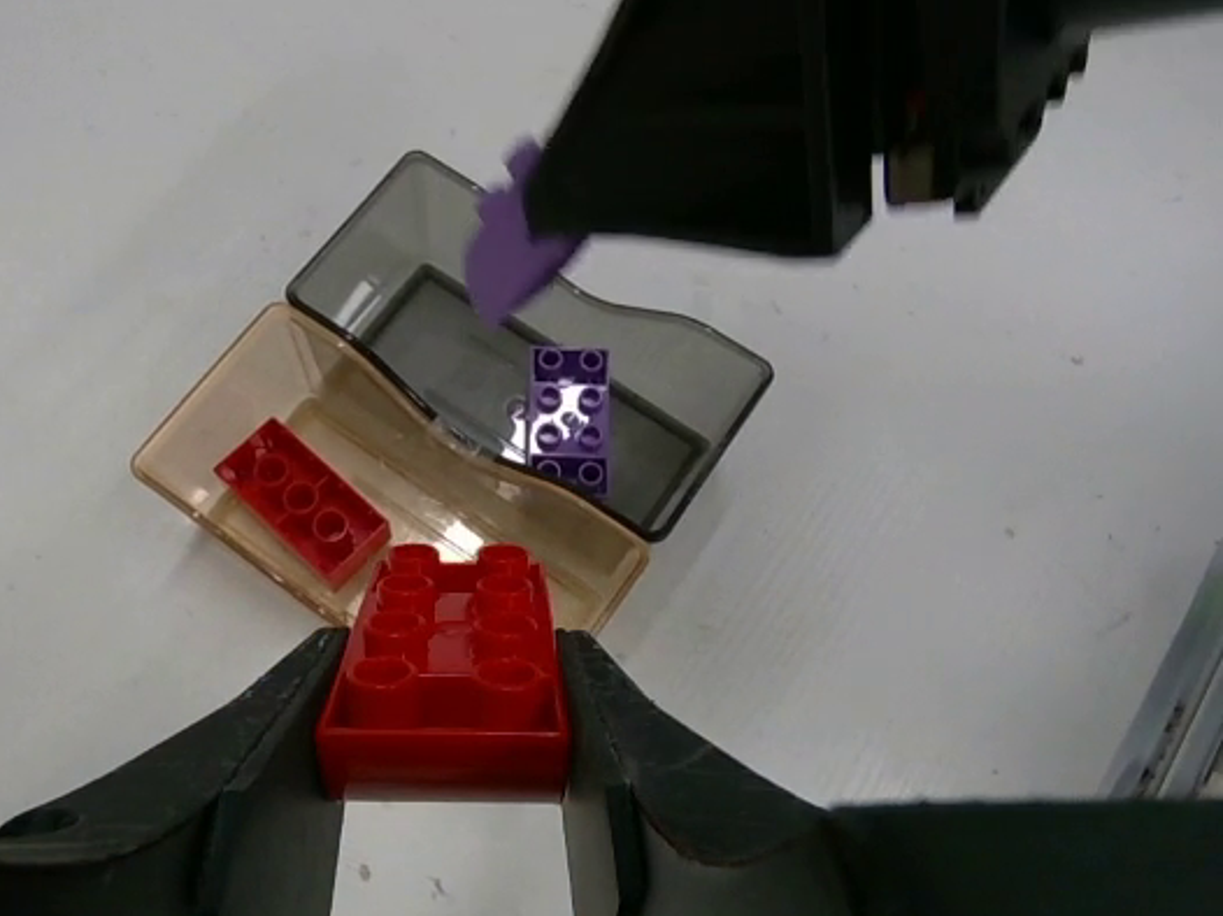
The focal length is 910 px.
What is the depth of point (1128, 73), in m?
0.44
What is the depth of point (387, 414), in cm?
35.3
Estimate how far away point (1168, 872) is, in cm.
3.2
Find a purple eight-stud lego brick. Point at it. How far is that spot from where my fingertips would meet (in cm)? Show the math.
Where the fingertips would meet: pixel (449, 649), depth ≈ 14.9 cm
Purple eight-stud lego brick: pixel (568, 375), depth ≈ 36.5 cm
Ahead = object depth − fingertip depth = 36.5 − 14.9 = 21.6 cm
Right of the fingertips ≈ 3.9 cm
Down from the fingertips ≈ -8.6 cm
Distance = √(ahead² + right² + down²) = √(21.6² + 3.9² + (-8.6)²) = 23.6 cm
